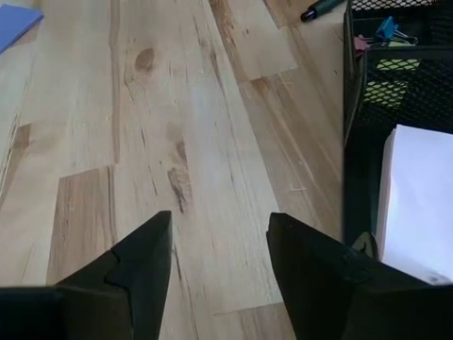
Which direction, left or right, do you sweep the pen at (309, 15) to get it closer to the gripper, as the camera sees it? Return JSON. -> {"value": "left"}
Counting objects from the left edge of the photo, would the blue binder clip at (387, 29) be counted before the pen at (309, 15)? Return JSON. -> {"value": "no"}
